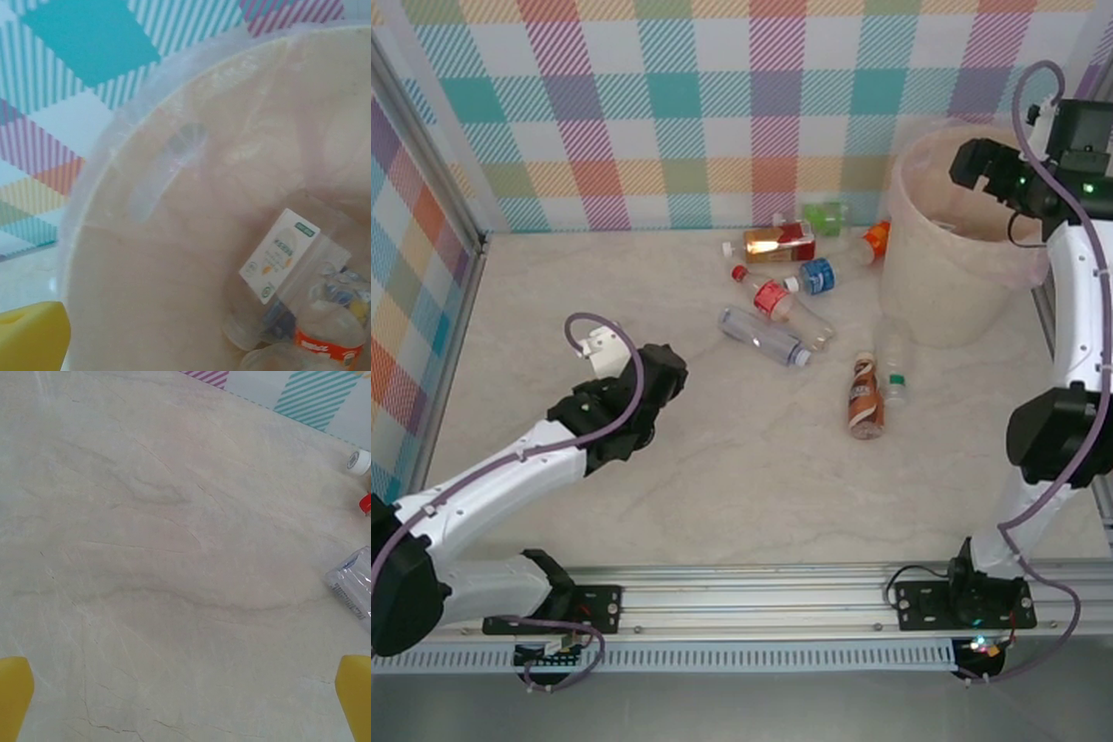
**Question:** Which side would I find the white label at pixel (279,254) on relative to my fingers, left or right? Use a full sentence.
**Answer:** Relative to my fingers, the white label at pixel (279,254) is on my right.

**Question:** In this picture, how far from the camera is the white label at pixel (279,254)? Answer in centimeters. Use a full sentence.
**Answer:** Looking through the camera, the white label at pixel (279,254) is about 33.3 centimetres away.

